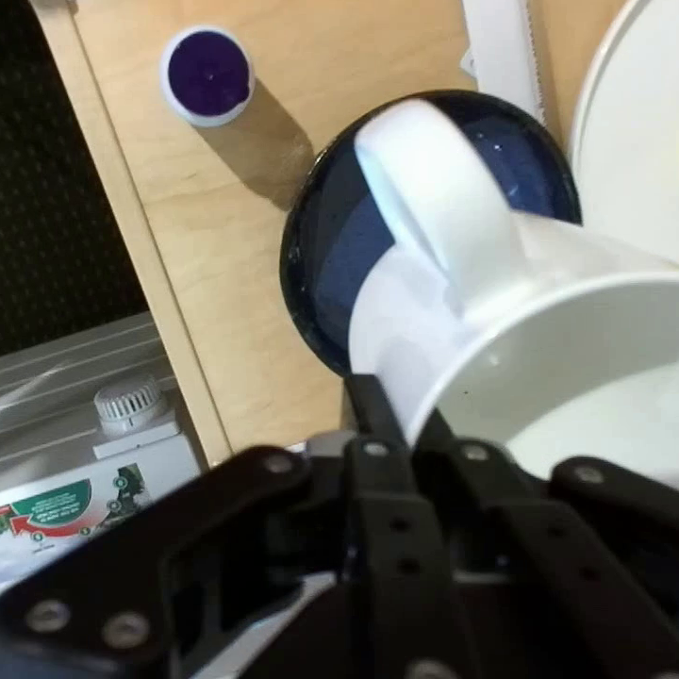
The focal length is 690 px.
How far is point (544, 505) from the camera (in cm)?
10.3
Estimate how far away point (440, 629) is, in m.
0.07
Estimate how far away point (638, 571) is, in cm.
11.1
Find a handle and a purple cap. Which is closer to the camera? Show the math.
Handle: at (438, 196), depth ≈ 14.6 cm
Purple cap: at (204, 64), depth ≈ 33.6 cm
Compare the depths: 14.6 < 33.6
Closer: handle
